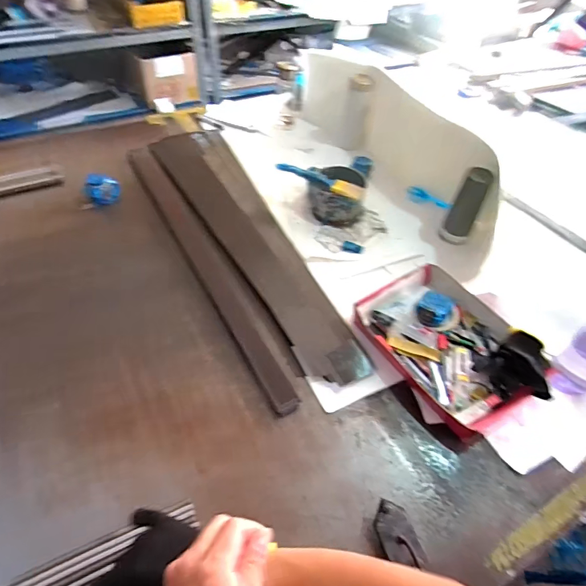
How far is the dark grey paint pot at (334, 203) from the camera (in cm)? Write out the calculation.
Edge pixels: (337, 165), (337, 227)
True size ≈ 16.0 cm
Size in the image = 227 − 165 = 62 px
Focal length ≈ 400 px
Distance = focal length × true size ÷ size in the image = 400 × 16.0 ÷ 62 = 103.2 cm
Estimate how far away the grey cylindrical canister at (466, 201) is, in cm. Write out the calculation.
Edge pixels: (484, 167), (449, 243)
True size ≈ 19.9 cm
Size in the image = √((484 − 449)² + (243 − 167)²) = 84 px
Distance = focal length × true size ÷ size in the image = 400 × 19.9 ÷ 84 = 94.8 cm
